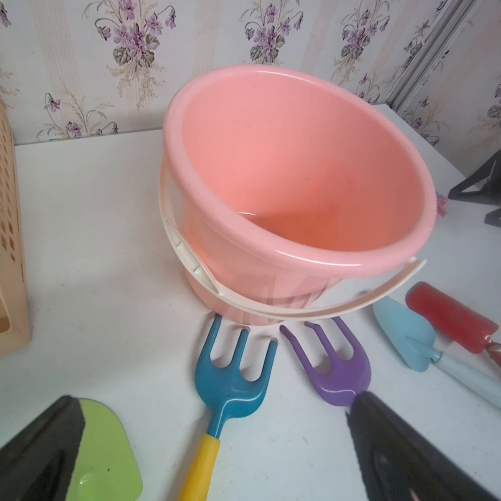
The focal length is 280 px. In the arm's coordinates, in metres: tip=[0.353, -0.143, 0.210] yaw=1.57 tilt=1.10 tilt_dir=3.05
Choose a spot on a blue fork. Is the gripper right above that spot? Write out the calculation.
Blue fork: pixel (232, 397)
Where the gripper would land: (179, 442)
Error right in the picture ≈ 0.045 m
Error up in the picture ≈ 0.032 m
Picture right, in the arm's axes = (cos(yaw), sin(yaw)) = (cos(1.57), sin(1.57)) = (0.001, 1.000)
Picture up, in the arm's axes = (-sin(yaw), cos(yaw)) = (-1.000, 0.001)
Move = error right × picture right + error up × picture up = 0.045 × (0.001, 1.000) + 0.032 × (-1.000, 0.001) = (-0.032, 0.045) m
New position = tip + move = (0.353, -0.143) + (-0.032, 0.045) = (0.321, -0.098) m
Distance to move = √((-0.032)² + 0.045²) = 0.055 m
Lined up (within 0.02 m)? 0.055 ≥ 0.02, so no
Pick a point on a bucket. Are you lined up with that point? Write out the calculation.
Bucket: pixel (302, 180)
Where the gripper would land: (179, 442)
Error right in the picture ≈ 0.121 m
Error up in the picture ≈ 0.243 m
Picture right, in the arm's axes = (cos(yaw), sin(yaw)) = (cos(1.57), sin(1.57)) = (0.001, 1.000)
Picture up, in the arm's axes = (-sin(yaw), cos(yaw)) = (-1.000, 0.001)
Move = error right × picture right + error up × picture up = 0.121 × (0.001, 1.000) + 0.243 × (-1.000, 0.001) = (-0.243, 0.121) m
New position = tip + move = (0.353, -0.143) + (-0.243, 0.121) = (0.110, -0.022) m
Distance to move = √((-0.243)² + 0.121²) = 0.271 m
Lined up (within 0.02 m)? 0.271 ≥ 0.02, so no
